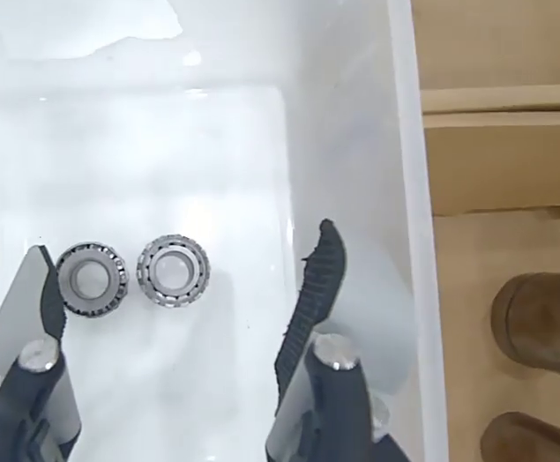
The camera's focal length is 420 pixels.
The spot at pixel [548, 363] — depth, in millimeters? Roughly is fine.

That's 227 mm.

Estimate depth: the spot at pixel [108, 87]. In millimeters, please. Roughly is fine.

Somewhere near 216 mm.

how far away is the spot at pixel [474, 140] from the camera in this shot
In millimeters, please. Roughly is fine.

It's 194 mm away.

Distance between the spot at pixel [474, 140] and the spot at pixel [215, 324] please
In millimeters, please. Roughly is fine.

Straight line: 144 mm.

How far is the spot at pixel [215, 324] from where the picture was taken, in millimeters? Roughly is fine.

I'd estimate 220 mm.

